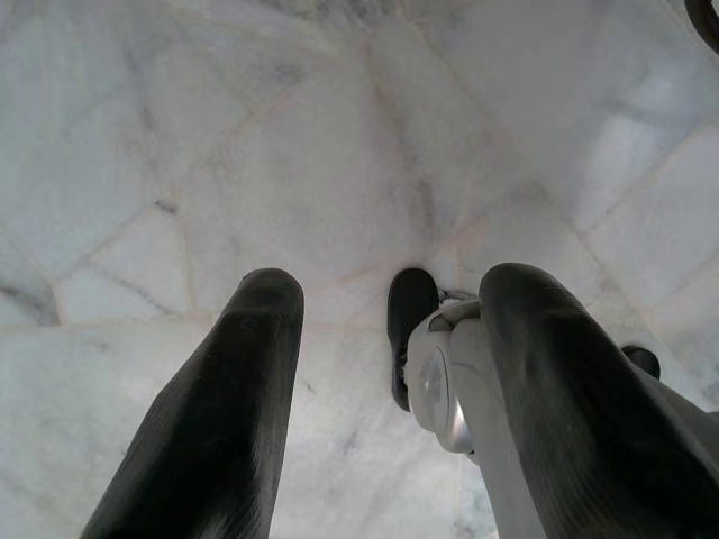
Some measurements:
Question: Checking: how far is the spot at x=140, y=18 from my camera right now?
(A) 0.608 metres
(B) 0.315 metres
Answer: A

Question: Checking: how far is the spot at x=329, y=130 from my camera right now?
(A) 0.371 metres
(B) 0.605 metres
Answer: B

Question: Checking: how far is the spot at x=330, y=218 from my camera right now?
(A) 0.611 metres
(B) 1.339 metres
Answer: A

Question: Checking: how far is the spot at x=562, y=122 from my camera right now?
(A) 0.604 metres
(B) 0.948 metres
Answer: A

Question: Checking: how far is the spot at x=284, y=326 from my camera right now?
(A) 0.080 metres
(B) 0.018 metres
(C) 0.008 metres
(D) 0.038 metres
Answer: A

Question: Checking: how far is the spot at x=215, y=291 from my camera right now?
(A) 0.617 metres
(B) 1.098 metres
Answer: A

